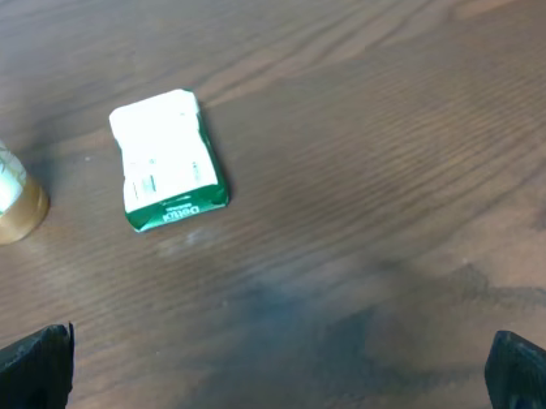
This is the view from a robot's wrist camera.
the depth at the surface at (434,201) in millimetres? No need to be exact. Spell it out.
two hundred thirty-eight millimetres
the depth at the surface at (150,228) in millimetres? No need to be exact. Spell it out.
two hundred fifty-two millimetres
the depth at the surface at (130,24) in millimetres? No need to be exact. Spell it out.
three hundred ninety millimetres
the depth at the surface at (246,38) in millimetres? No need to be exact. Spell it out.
three hundred fifty-three millimetres
